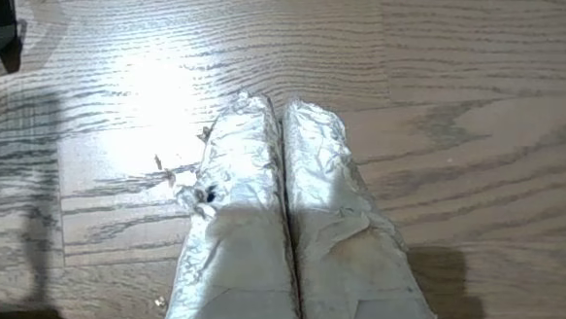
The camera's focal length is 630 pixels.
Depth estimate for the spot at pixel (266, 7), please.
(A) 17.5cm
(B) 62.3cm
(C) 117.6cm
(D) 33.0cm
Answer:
(B) 62.3cm
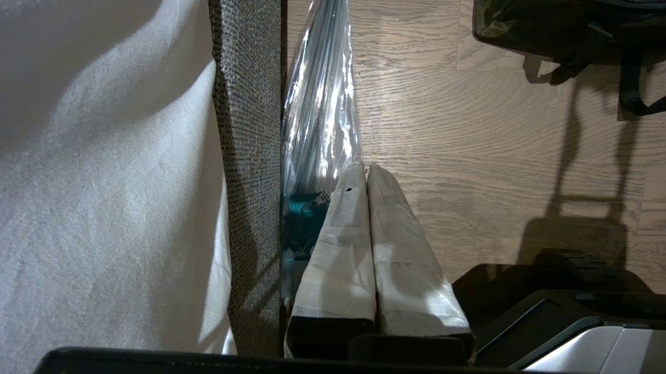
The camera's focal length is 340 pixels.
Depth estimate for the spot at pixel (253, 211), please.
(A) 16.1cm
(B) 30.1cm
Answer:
(B) 30.1cm
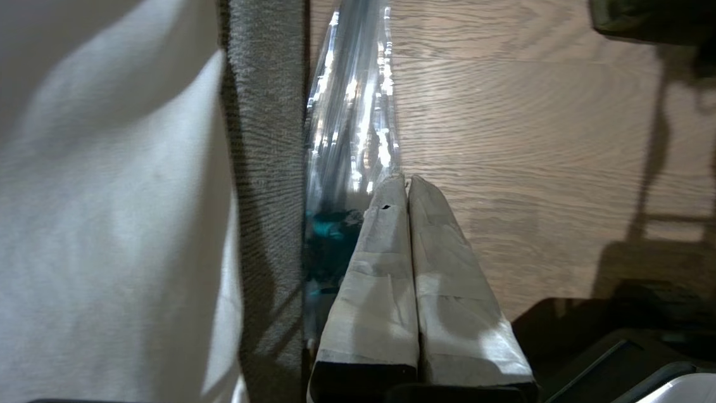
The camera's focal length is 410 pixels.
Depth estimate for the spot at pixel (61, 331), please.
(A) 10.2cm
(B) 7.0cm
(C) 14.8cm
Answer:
(A) 10.2cm
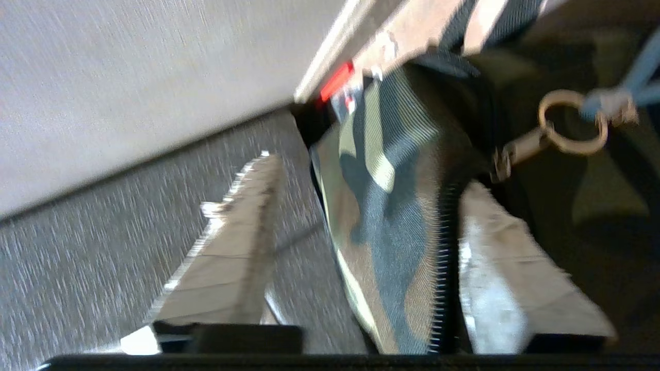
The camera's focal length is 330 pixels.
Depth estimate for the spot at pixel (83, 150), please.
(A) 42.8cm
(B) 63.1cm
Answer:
(A) 42.8cm
